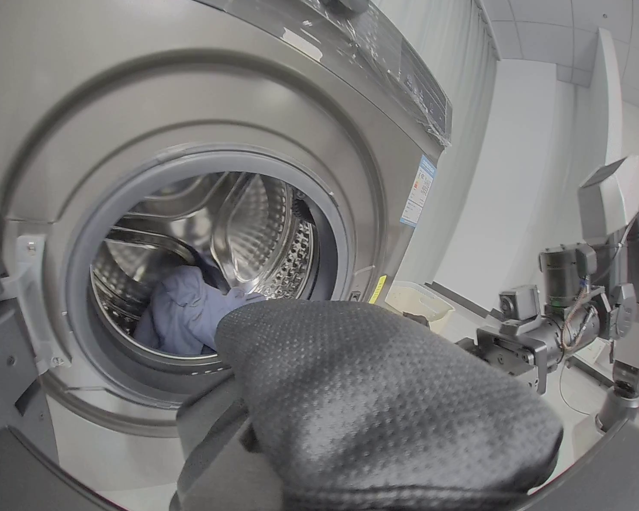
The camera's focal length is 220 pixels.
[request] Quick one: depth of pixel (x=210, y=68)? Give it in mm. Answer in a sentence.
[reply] The z-distance from the camera to pixel (x=210, y=68) is 120 mm.
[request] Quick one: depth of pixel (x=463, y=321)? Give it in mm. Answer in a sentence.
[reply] The z-distance from the camera to pixel (x=463, y=321) is 1693 mm.
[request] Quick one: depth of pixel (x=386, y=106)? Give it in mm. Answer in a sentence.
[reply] The z-distance from the camera to pixel (x=386, y=106) is 220 mm.
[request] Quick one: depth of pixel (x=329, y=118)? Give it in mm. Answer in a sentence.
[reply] The z-distance from the camera to pixel (x=329, y=118) is 195 mm.
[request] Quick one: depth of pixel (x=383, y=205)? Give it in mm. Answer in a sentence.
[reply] The z-distance from the camera to pixel (x=383, y=205) is 295 mm.
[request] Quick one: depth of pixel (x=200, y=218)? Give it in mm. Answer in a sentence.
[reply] The z-distance from the camera to pixel (x=200, y=218) is 416 mm.
